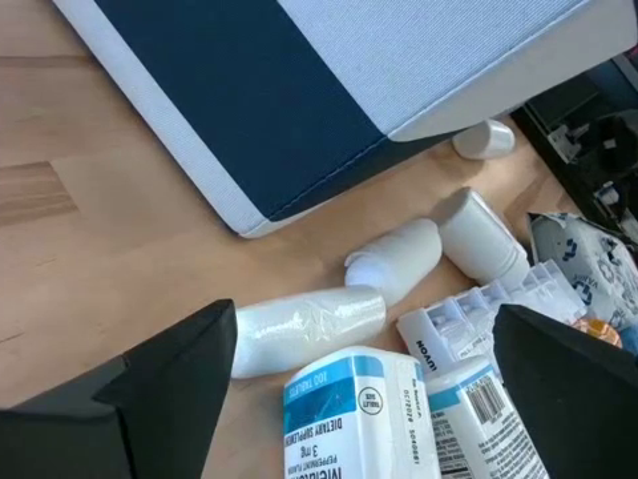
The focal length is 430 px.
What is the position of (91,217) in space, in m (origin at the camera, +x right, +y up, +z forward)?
(-0.080, 0.008, 0.153)

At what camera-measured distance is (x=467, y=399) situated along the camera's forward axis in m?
0.166

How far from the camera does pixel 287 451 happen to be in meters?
0.146

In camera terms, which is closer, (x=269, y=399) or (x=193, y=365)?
(x=193, y=365)

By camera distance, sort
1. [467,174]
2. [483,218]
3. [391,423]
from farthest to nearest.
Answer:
[467,174] > [483,218] > [391,423]

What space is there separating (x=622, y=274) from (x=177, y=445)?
1.567 feet

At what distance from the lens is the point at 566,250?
38.1cm

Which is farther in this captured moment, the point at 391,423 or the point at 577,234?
the point at 577,234

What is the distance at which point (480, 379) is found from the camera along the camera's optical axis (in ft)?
0.568

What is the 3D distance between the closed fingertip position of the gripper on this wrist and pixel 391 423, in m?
0.047

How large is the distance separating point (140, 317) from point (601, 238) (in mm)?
447

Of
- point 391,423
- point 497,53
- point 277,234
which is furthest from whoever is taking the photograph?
point 277,234

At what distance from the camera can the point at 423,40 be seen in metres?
0.119

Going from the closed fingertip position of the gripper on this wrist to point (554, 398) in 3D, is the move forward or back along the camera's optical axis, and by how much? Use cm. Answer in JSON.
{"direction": "back", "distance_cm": 2.8}

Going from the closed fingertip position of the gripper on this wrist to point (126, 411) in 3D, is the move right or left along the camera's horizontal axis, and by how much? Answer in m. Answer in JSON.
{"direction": "left", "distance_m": 0.038}

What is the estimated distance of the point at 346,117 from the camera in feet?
0.456

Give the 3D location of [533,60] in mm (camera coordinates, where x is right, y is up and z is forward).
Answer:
(63, 52, 125)

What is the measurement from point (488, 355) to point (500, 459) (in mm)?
60

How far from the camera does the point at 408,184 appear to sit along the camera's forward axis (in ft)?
0.968

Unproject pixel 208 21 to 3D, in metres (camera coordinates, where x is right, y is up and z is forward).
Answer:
(-0.039, 0.077, 0.153)

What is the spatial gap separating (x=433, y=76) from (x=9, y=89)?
0.492 ft

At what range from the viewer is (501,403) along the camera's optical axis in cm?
17.2

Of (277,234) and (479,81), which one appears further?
(277,234)

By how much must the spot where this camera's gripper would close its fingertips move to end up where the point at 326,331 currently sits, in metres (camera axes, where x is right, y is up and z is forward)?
(-0.009, -0.016, 0.059)

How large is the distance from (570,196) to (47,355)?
0.661 m

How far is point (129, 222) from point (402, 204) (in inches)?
6.76

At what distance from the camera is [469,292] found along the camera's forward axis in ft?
0.761
